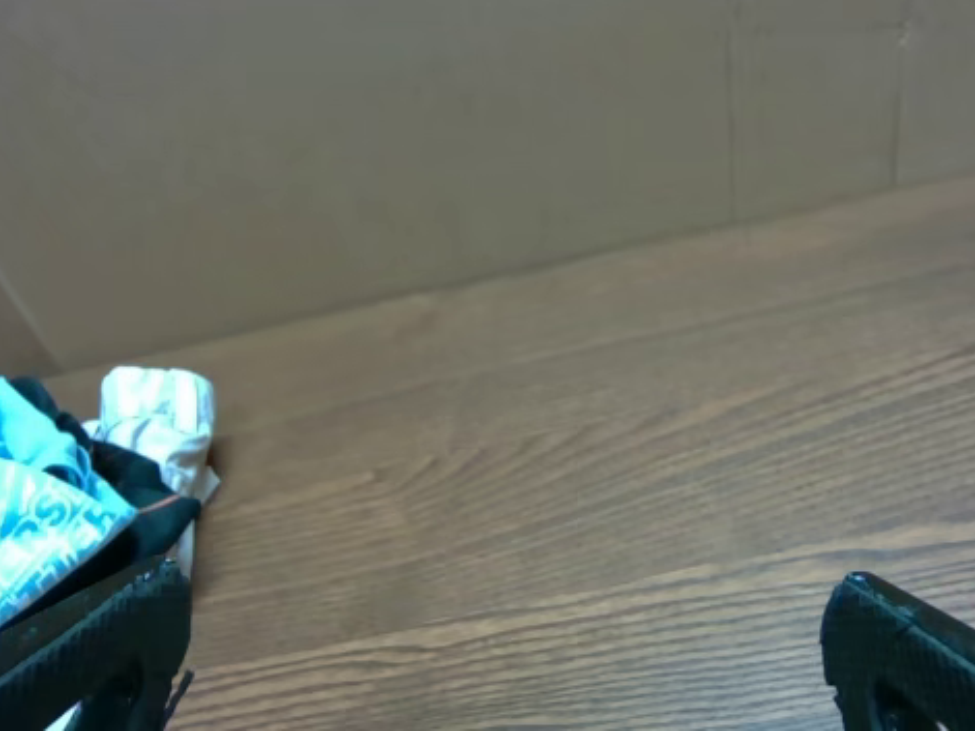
Determine whether the white cloth at (x=160, y=400) is within 20 centimetres of the end-effector fingertips. Return a boolean.
=> False
Is the cyan cloth at (x=3, y=512) less than 34 centimetres from the gripper's fingertips? Return a boolean.
=> True
